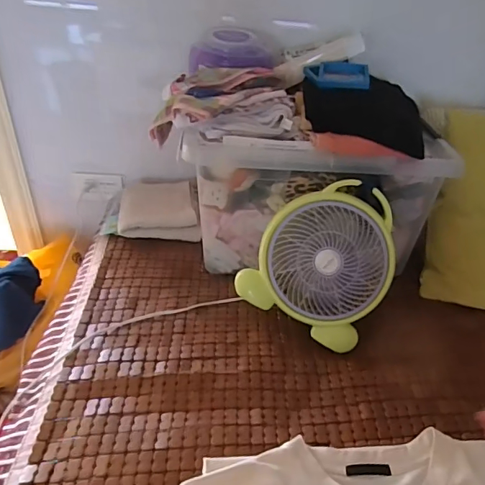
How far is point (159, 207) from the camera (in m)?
1.004
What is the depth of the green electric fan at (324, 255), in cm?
74.1
